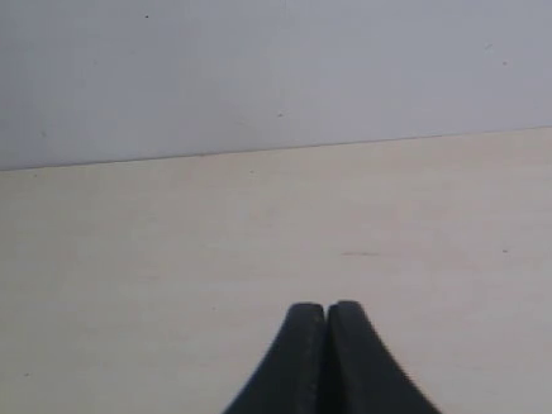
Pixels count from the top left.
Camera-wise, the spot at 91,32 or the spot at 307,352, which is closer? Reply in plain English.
The spot at 307,352 is the nearer one.
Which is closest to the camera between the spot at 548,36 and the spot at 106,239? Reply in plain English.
The spot at 548,36.
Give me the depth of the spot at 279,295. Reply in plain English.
Maybe 52.5 cm.
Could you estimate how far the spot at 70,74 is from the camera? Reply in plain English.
About 60.5 cm.
